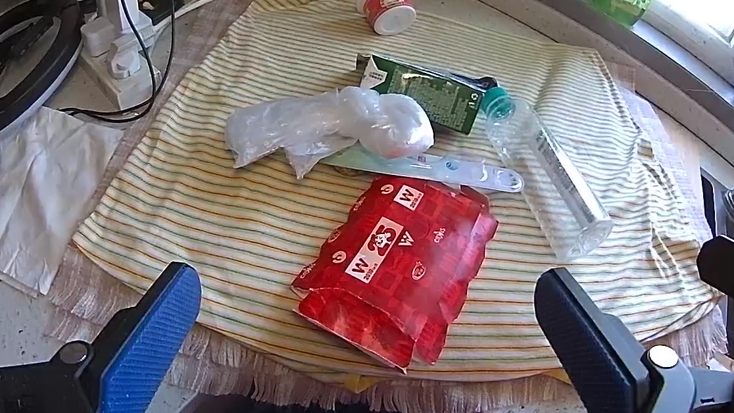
Question: Is a gripper opening of 8.5 inches too small to fit around the red snack bag at 402,265?
A. Yes
B. No
Answer: B.

Question: Toward the teal cap at 498,103, does the white flat strip at 448,170 need to move up or down in the image?
A. up
B. down
Answer: A.

Question: Look at the striped cloth at 231,199. Is the tipped red-and-white cup at 387,5 closer to the camera than that, or farther?
A. farther
B. closer
Answer: A.

Question: Destination is the red snack bag at 402,265. Moving the teal cap at 498,103 there: closer to the camera or farther from the camera?
A. closer
B. farther
Answer: A.

Question: Which direction on screen, down or up, brings the tipped red-and-white cup at 387,5 to the white flat strip at 448,170?
A. up
B. down
Answer: B.

Question: In the camera view, which way is the teal cap at 498,103 from the striped cloth at 231,199: left or right?
A. right
B. left
Answer: A.

Question: If the striped cloth at 231,199 stays put, which way does the white flat strip at 448,170 go to reach it, right or left?
A. left
B. right
Answer: A.

